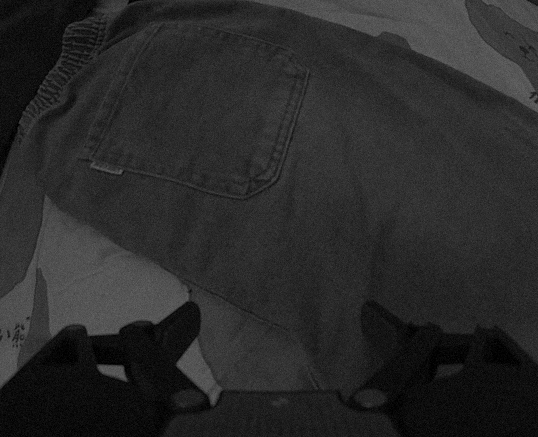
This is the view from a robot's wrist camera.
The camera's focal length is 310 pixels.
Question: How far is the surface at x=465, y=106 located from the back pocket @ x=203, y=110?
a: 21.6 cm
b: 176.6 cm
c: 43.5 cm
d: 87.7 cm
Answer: a

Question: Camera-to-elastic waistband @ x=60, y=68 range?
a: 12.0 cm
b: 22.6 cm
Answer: b

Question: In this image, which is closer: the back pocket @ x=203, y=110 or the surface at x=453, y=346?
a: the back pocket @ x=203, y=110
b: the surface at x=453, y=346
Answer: b

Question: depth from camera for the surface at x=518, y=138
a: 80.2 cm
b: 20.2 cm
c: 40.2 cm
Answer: b

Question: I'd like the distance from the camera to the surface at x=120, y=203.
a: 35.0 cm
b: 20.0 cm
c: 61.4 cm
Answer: b

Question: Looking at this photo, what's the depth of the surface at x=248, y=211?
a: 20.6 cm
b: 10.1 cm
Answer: a

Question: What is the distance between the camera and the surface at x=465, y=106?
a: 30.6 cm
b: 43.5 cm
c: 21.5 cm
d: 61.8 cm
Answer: c

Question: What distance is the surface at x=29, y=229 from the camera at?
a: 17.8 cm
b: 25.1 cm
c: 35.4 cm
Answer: b

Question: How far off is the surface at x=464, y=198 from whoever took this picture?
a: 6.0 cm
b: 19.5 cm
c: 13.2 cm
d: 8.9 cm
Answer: b

